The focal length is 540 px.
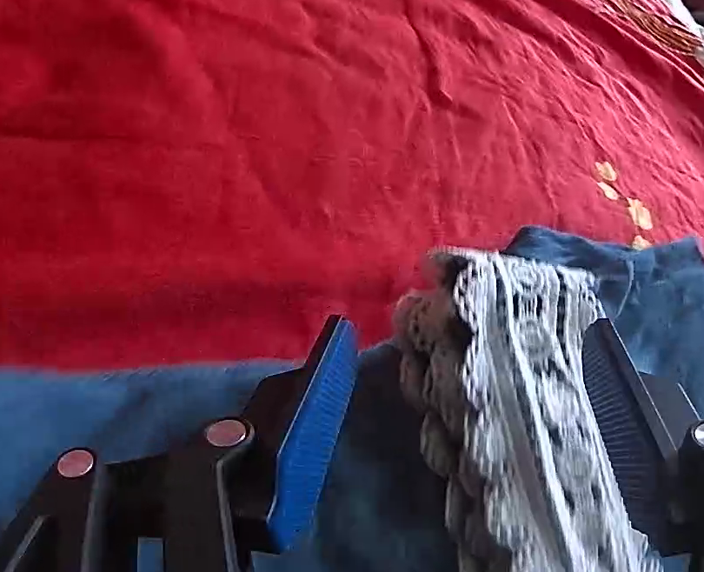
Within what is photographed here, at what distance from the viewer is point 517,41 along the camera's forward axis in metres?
0.299

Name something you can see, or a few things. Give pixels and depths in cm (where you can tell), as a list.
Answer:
- blue denim pants [648, 313]: 18.5 cm
- red bedspread [170, 113]: 17.8 cm
- white lace hem [527, 409]

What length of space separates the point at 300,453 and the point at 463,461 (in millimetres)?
47

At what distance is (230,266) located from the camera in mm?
161

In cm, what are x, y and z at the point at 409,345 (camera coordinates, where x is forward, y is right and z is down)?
(13.8, 1.5, 1.5)

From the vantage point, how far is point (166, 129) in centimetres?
17.5

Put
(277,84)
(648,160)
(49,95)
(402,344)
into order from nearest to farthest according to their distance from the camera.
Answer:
(402,344) → (49,95) → (277,84) → (648,160)

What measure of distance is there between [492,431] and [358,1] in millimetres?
233

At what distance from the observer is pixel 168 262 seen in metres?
0.154

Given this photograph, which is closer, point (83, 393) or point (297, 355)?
point (83, 393)

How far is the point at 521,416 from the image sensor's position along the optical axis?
121 mm

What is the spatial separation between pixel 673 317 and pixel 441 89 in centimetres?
15.1

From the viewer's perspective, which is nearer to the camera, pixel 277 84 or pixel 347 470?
pixel 347 470

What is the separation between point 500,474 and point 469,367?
0.026 m

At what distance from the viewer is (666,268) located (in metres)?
0.194

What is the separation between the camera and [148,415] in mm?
122

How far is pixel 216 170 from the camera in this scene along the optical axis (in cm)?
17.6

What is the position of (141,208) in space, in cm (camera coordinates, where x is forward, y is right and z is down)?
(15.9, -6.8, -2.2)
